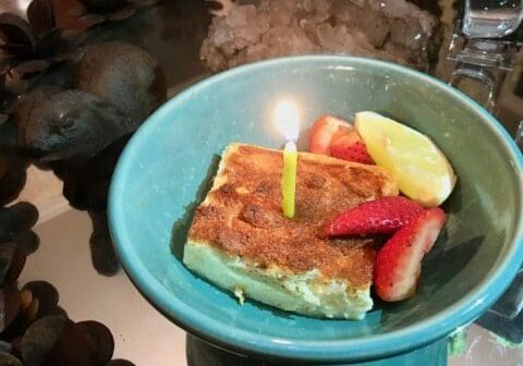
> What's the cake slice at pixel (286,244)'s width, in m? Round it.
About 0.06 m across.
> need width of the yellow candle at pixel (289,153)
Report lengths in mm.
My estimate is 5 mm.
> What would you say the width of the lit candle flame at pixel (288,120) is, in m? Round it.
I'd put it at 0.01 m.
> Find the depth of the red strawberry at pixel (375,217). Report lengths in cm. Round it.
Looks like 38 cm.
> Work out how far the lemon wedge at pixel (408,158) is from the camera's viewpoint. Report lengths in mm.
About 407 mm.
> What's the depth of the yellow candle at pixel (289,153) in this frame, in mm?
375 mm or so.
